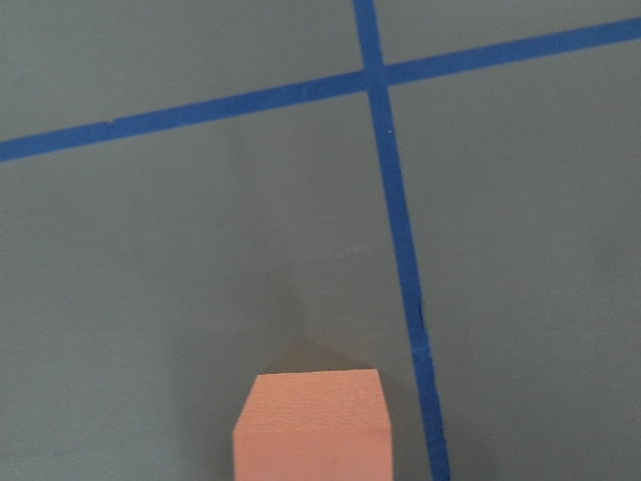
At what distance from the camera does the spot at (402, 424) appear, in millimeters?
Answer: Approx. 236 mm
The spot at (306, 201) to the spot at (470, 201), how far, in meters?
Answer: Approx. 0.080 m
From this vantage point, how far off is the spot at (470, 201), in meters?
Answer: Approx. 0.226 m
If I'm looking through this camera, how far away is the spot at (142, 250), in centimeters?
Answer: Approx. 23.4 cm
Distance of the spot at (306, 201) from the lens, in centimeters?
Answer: Approx. 22.9 cm
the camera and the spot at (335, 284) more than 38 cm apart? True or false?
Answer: False
